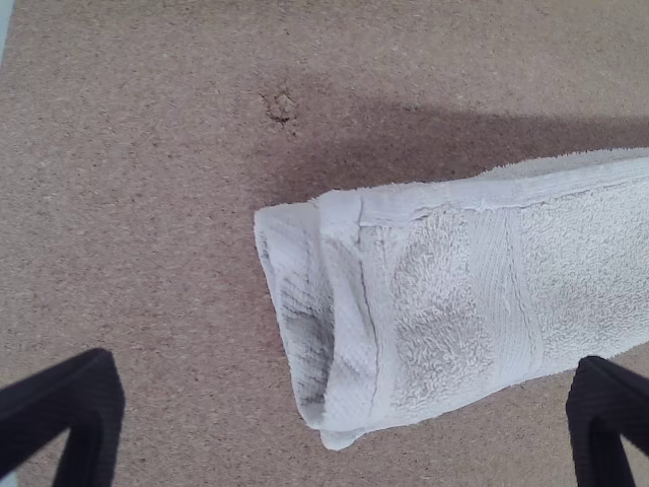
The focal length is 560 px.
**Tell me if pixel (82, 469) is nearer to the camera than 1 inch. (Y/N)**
N

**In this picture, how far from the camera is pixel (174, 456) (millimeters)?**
approx. 186 millimeters

